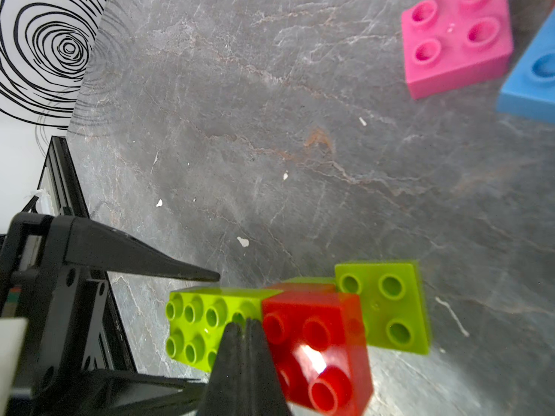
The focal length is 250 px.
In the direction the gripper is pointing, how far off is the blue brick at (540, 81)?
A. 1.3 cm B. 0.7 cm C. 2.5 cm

C

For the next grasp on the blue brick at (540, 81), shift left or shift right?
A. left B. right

B

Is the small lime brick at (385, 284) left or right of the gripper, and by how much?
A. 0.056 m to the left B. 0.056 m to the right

B

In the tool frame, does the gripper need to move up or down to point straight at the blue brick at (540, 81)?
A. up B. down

A

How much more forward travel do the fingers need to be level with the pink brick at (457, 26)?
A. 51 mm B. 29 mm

A

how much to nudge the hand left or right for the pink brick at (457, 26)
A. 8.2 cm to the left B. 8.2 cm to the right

B

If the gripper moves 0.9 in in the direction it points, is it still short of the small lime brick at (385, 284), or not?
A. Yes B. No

B

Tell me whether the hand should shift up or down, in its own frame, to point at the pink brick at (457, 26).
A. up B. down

A

